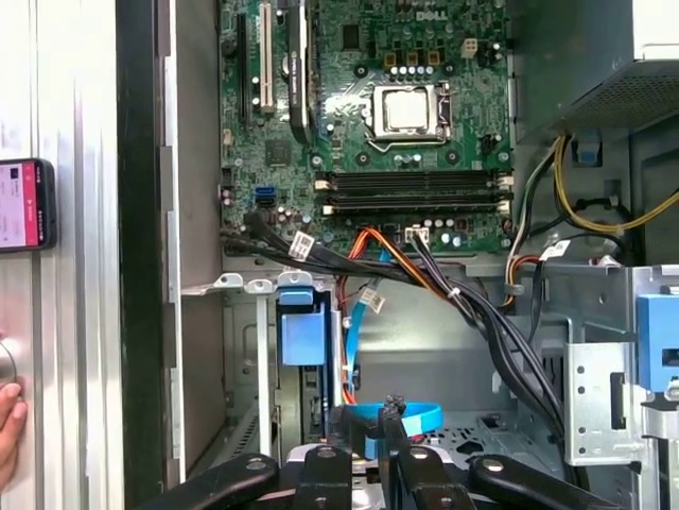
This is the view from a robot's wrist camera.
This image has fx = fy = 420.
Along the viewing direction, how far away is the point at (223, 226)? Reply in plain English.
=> Maybe 345 mm.
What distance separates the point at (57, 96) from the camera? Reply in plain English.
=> It's 374 mm away.
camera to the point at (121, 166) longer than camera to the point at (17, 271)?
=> nope
